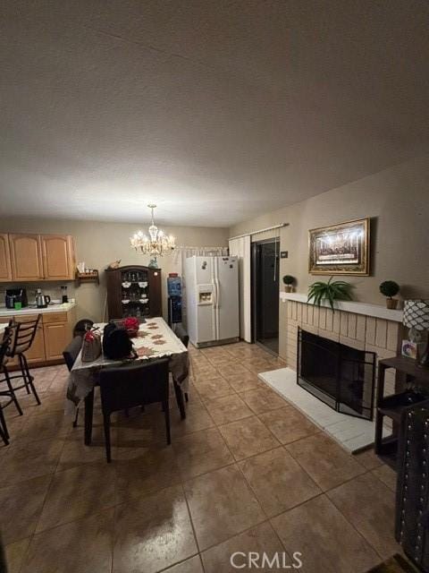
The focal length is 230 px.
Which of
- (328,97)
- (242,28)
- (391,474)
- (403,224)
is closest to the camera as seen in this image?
(242,28)

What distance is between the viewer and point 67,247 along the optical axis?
157 inches

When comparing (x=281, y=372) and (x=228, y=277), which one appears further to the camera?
(x=228, y=277)

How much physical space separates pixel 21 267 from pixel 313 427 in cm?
462

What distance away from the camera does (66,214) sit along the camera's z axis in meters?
3.75

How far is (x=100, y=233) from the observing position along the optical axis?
4.41m

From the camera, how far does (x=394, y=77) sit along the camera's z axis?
3.66ft

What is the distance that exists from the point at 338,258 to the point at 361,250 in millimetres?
287

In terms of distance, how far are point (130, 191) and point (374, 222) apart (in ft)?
8.43

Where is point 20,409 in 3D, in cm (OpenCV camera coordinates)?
(-208, 132, 251)

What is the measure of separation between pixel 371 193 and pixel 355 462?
7.82 feet

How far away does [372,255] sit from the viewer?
2326mm

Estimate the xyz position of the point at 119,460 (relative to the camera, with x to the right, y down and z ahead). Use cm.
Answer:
(-77, 141, 191)

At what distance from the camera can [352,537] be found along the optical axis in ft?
4.40

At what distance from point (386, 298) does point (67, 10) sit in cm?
276

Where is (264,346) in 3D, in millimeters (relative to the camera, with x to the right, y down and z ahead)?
(944, 1111, 4387)

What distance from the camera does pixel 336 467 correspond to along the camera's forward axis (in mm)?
1804

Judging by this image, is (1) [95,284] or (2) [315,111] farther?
(1) [95,284]

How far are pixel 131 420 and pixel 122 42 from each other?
284cm

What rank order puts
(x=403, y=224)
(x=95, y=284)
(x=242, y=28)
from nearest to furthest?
(x=242, y=28)
(x=403, y=224)
(x=95, y=284)

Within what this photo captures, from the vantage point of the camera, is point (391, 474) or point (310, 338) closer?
point (391, 474)

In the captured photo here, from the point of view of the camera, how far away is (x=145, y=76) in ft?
3.63

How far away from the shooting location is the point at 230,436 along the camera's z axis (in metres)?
2.16
